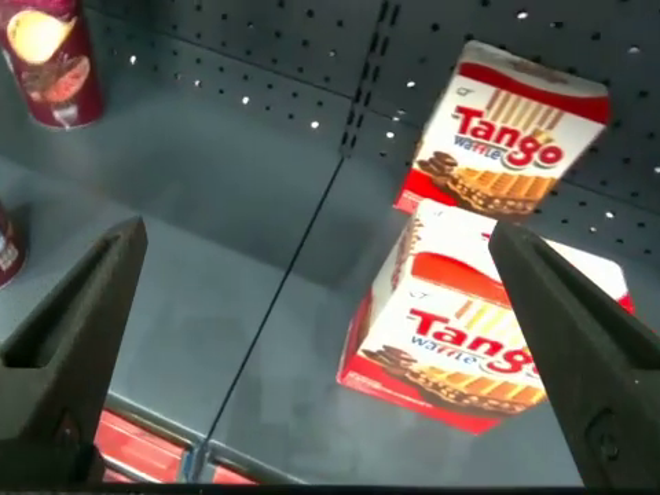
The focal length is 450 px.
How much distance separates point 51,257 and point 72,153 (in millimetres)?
111

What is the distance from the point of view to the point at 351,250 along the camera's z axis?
14.80 inches

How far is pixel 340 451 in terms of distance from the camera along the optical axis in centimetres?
27.9

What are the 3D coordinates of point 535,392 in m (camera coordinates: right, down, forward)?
(0.105, 0.075, 0.242)

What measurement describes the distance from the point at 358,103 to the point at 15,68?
0.948ft

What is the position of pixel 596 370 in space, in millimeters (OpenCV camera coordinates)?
(47, 22, 85)

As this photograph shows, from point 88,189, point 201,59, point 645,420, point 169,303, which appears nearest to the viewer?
point 645,420

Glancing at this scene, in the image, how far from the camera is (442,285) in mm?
196

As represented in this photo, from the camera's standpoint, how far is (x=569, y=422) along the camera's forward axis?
94 millimetres

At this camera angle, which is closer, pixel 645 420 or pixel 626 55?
pixel 645 420

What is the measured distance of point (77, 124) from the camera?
0.392 metres

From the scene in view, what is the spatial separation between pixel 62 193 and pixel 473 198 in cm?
33.3

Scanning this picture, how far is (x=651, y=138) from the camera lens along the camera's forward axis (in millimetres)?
357

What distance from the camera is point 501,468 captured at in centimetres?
29.5

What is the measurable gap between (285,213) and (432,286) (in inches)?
8.30

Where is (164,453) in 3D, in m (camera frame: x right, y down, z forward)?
(-0.101, 0.125, 0.265)

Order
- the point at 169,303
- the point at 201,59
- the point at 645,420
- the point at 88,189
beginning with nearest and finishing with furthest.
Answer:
the point at 645,420 < the point at 169,303 < the point at 88,189 < the point at 201,59

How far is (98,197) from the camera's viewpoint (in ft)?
1.163

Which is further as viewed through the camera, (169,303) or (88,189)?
(88,189)

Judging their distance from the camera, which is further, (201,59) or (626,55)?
(201,59)

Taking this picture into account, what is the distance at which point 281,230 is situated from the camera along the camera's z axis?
37.3cm

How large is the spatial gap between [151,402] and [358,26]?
31.2 centimetres

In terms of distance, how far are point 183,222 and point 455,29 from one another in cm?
25.2
